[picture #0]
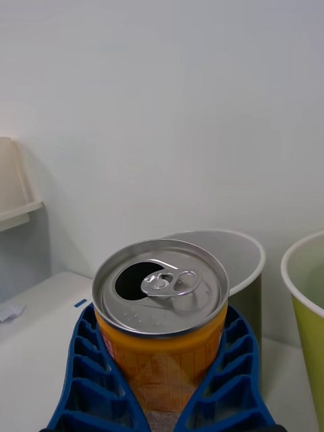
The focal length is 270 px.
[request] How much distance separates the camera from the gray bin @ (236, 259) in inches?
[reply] 15.2
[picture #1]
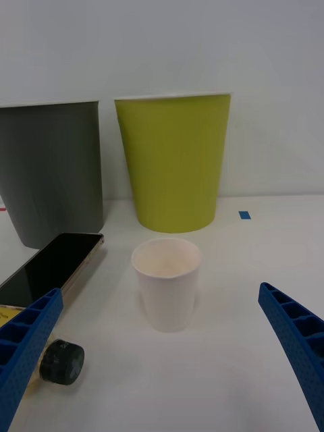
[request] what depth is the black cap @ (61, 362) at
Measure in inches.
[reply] 8.2
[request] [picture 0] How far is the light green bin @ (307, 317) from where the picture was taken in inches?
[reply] 8.9
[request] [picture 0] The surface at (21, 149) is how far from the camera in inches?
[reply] 33.0
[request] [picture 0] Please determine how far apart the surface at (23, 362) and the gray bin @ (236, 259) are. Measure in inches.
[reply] 19.6
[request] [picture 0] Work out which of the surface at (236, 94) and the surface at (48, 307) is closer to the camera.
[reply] surface at (236, 94)
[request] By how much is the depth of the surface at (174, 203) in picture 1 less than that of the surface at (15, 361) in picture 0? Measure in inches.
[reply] 4.5
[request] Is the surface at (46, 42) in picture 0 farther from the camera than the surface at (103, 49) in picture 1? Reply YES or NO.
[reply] YES
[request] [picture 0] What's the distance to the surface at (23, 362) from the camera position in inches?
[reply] 21.8
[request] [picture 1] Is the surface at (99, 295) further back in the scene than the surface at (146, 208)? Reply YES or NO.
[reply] NO
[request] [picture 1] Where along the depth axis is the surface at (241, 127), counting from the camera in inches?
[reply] 21.8
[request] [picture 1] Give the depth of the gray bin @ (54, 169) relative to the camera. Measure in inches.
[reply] 15.2
